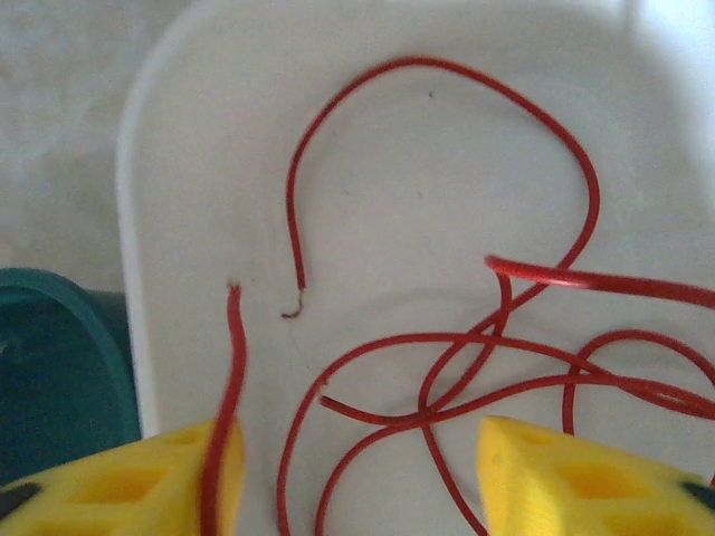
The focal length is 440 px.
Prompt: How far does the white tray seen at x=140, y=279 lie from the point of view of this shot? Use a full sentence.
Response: Along the camera's viewing axis, the white tray seen at x=140, y=279 is 122 millimetres out.

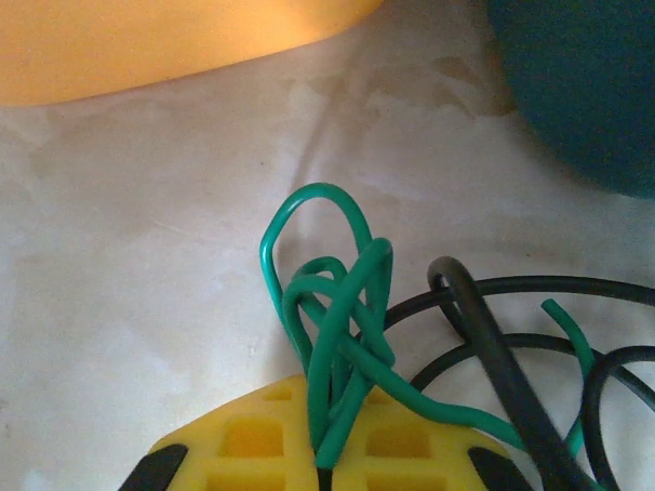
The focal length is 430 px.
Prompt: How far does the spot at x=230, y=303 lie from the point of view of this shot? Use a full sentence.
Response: Along the camera's viewing axis, the spot at x=230, y=303 is 101 millimetres out.

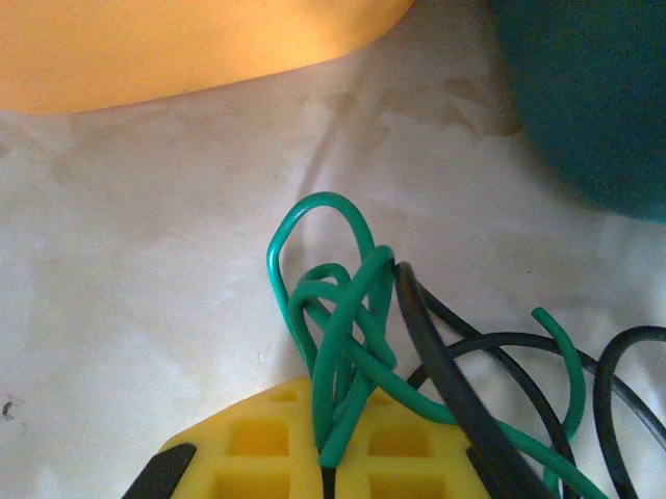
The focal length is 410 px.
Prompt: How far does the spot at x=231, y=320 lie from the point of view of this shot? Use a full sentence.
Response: Along the camera's viewing axis, the spot at x=231, y=320 is 100 millimetres out.

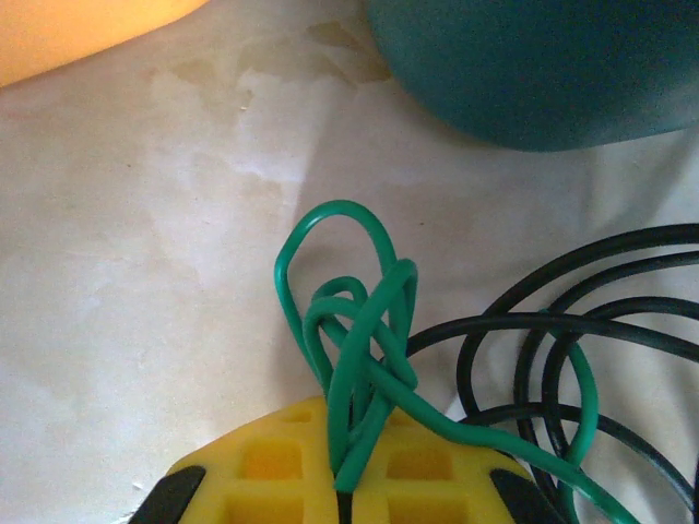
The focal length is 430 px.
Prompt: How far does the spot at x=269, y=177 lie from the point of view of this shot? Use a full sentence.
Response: Along the camera's viewing axis, the spot at x=269, y=177 is 105 millimetres out.

